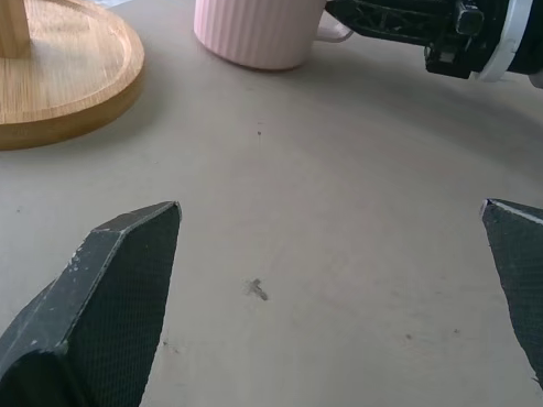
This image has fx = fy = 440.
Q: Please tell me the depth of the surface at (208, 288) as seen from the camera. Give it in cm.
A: 16.0
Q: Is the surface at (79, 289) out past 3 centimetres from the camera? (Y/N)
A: Y.
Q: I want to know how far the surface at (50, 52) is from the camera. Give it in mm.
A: 223
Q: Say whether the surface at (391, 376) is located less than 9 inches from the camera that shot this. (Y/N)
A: Y.
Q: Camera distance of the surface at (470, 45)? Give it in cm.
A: 24.5
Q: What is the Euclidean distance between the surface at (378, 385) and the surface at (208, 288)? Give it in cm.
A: 6.8
